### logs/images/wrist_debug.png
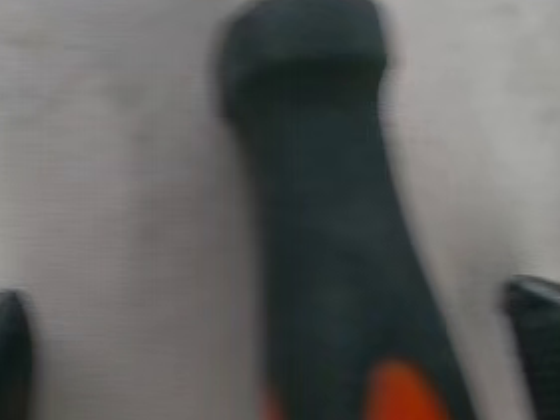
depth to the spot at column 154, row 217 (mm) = 102
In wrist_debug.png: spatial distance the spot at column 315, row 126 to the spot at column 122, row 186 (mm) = 26
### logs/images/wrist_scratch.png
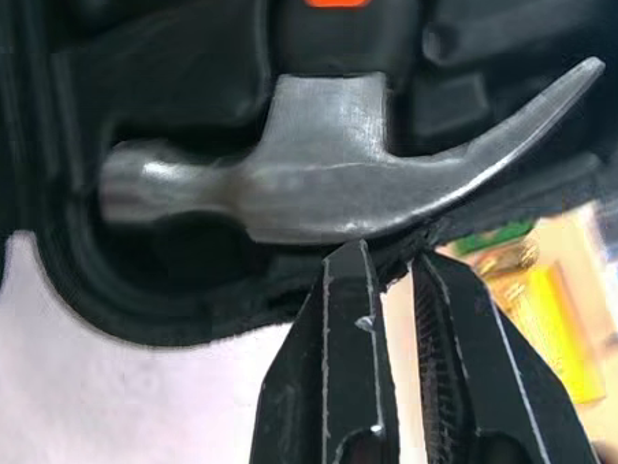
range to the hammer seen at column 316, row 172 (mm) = 109
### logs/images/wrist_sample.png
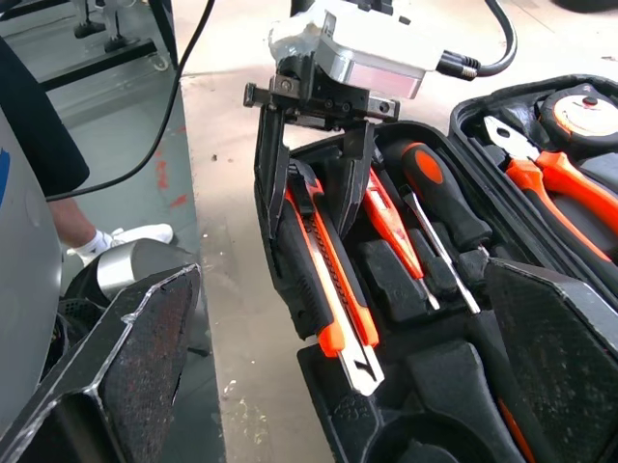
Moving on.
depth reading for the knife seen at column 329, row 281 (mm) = 183
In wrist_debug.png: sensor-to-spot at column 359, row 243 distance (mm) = 91
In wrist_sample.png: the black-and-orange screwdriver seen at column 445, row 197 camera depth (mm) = 225
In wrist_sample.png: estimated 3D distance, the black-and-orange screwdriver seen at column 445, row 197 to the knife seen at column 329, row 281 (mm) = 94
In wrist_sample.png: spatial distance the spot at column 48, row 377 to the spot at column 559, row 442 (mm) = 89
